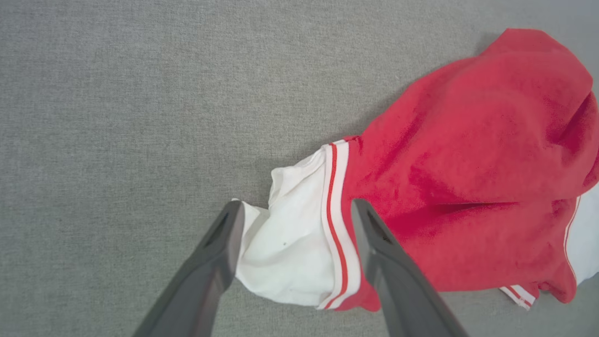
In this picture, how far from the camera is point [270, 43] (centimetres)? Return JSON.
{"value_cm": 23.8}
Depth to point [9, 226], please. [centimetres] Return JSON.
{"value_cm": 17.0}
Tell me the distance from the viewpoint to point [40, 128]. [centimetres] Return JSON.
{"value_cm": 18.4}
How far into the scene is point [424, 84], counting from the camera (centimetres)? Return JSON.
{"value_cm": 24.0}
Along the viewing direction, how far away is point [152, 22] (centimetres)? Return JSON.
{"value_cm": 21.9}
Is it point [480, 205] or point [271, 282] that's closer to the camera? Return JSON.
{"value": "point [271, 282]"}
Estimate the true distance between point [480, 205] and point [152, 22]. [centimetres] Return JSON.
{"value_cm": 31.3}
